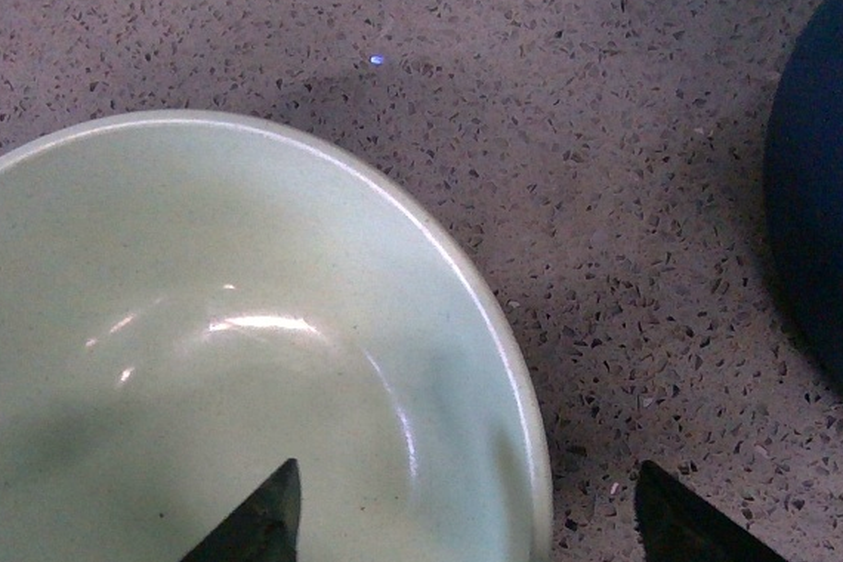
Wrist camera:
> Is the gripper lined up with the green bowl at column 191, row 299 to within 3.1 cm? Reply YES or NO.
NO
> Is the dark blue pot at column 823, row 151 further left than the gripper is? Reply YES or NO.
NO
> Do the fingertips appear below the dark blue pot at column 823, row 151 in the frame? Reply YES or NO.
YES
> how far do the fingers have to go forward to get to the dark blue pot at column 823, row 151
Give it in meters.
0.038 m
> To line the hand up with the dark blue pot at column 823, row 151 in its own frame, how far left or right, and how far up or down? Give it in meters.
right by 0.071 m, up by 0.046 m
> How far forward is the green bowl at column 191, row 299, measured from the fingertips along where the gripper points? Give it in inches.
1.8 in
